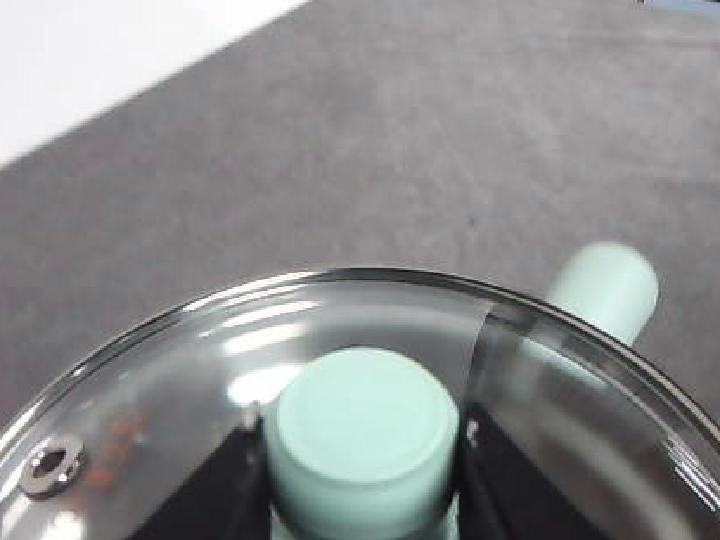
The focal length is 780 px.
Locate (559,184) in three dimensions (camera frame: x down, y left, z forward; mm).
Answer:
(-56, -130, 508)

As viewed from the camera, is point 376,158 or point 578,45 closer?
point 376,158

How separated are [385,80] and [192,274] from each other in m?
0.260

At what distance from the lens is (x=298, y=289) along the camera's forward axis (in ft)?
0.665

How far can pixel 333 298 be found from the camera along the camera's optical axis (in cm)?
20.3

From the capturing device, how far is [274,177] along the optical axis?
519mm

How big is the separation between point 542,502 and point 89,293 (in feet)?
1.252

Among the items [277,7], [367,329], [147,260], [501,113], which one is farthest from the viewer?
[277,7]

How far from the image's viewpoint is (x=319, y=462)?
10.9 centimetres

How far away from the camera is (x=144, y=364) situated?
0.610ft

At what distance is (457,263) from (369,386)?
33.4 cm

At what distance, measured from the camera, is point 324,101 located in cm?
59.6

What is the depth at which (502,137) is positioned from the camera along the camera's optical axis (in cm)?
55.4

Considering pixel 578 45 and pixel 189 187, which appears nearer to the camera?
pixel 189 187

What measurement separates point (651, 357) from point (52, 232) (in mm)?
345

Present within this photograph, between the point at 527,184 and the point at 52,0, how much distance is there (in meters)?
0.337

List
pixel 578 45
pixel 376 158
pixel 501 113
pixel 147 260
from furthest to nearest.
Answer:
pixel 578 45, pixel 501 113, pixel 376 158, pixel 147 260

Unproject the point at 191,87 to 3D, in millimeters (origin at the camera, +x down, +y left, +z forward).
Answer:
(-144, 133, 615)

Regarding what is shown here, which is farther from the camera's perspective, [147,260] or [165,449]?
[147,260]

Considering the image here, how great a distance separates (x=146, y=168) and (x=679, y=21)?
1.595 ft

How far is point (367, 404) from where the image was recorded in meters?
0.118

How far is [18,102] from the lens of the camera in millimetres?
526

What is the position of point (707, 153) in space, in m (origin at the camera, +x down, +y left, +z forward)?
(-0.080, -0.236, 0.534)
